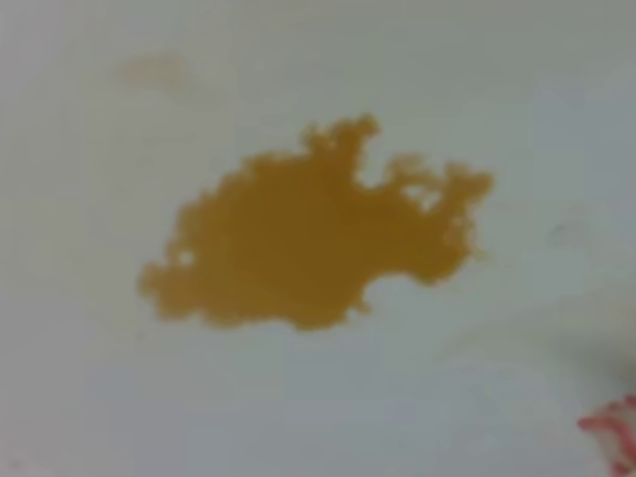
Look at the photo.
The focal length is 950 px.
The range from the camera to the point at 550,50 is 15.9 in.
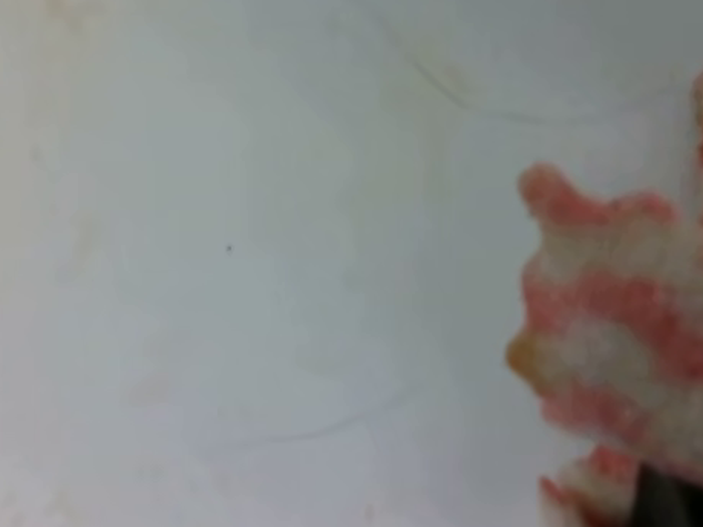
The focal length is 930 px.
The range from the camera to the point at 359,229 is 7.4 in.
